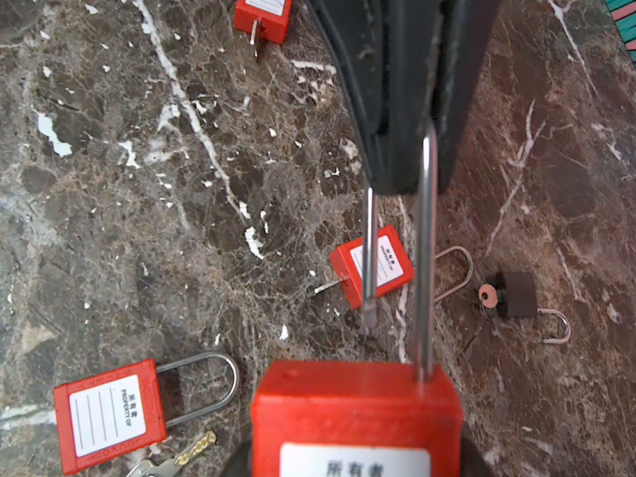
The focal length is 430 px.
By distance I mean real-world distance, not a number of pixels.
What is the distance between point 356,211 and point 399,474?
244 mm

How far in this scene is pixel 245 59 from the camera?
32.5 centimetres

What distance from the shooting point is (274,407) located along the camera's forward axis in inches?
3.13

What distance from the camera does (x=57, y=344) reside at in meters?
0.24

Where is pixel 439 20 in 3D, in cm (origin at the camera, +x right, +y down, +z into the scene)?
(2.2, -3.7, 7.5)

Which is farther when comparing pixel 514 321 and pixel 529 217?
pixel 529 217

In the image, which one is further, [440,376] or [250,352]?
[250,352]

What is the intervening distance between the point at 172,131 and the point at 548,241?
30.8 centimetres

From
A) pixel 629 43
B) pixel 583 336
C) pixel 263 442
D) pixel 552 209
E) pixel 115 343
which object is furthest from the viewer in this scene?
pixel 629 43

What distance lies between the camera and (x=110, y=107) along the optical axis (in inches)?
11.36

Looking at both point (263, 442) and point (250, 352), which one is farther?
point (250, 352)

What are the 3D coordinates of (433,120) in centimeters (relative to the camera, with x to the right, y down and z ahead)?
(2.3, -2.2, 8.4)

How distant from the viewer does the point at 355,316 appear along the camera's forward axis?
0.29 m

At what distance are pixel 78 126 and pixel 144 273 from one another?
9.8 cm

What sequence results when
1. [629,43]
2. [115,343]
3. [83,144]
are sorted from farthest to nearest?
[629,43]
[83,144]
[115,343]

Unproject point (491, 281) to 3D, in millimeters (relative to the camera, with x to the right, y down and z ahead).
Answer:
(136, 31, 329)

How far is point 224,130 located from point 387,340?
0.17m

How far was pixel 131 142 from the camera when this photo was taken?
28.6cm

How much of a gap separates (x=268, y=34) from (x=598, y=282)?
33.4 cm

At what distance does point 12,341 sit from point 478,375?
0.928 ft

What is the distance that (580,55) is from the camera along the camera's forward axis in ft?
1.43

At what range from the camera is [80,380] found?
226 millimetres

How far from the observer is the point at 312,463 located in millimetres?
79
